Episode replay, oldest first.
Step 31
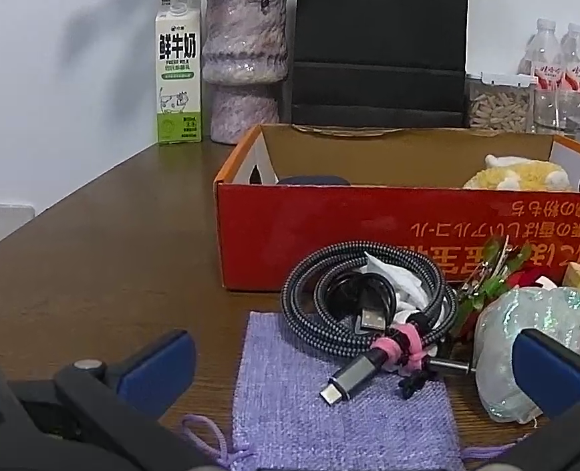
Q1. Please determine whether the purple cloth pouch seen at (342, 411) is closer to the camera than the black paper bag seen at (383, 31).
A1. Yep.

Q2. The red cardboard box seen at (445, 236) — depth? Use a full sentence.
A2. From where the picture was taken, the red cardboard box seen at (445, 236) is about 299 millimeters away.

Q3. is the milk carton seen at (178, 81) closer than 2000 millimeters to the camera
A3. Yep.

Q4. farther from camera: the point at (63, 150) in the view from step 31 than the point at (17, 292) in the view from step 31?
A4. Yep.

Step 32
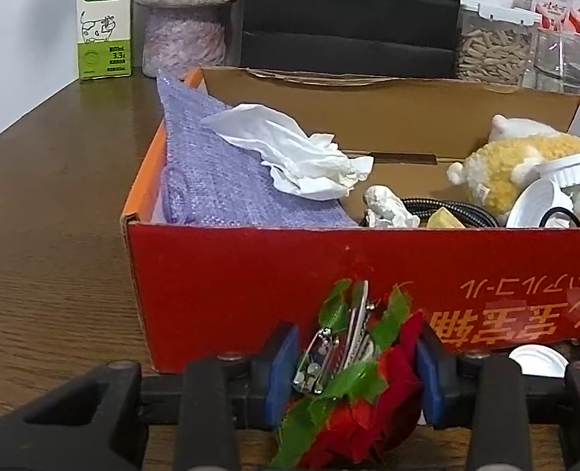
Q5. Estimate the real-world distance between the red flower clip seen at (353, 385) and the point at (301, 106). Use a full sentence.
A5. Measured in 3D, the distance from the red flower clip seen at (353, 385) to the point at (301, 106) is 284 millimeters.

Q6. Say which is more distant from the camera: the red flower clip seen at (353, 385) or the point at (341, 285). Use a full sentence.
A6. Of the red flower clip seen at (353, 385) and the point at (341, 285), the camera is farther from the point at (341, 285).

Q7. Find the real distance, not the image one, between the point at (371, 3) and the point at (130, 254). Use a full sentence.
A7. A string stretched from the point at (371, 3) to the point at (130, 254) would measure 491 millimeters.

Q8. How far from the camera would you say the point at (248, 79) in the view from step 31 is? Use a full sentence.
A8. The point at (248, 79) in the view from step 31 appears at a camera distance of 719 millimeters.

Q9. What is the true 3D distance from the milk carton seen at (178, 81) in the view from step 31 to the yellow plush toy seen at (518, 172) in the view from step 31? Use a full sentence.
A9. The segment joining the milk carton seen at (178, 81) in the view from step 31 and the yellow plush toy seen at (518, 172) in the view from step 31 has a length of 554 millimeters.

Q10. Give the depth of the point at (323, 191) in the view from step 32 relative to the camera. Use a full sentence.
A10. Along the camera's viewing axis, the point at (323, 191) in the view from step 32 is 234 millimeters out.

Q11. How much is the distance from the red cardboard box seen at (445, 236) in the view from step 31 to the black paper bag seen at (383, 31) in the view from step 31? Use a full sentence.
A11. The straight-line distance between the red cardboard box seen at (445, 236) in the view from step 31 and the black paper bag seen at (383, 31) in the view from step 31 is 485 millimeters.

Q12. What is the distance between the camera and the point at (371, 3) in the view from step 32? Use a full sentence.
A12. Relative to the camera, the point at (371, 3) in the view from step 32 sits at a depth of 538 millimeters.

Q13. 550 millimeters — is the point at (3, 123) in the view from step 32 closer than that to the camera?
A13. Nope.

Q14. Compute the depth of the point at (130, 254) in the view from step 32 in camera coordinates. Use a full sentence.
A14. Seen from the camera, the point at (130, 254) in the view from step 32 lies at a depth of 162 millimeters.

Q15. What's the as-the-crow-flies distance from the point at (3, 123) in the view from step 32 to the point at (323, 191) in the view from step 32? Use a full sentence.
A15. The point at (3, 123) in the view from step 32 and the point at (323, 191) in the view from step 32 are 740 millimeters apart.

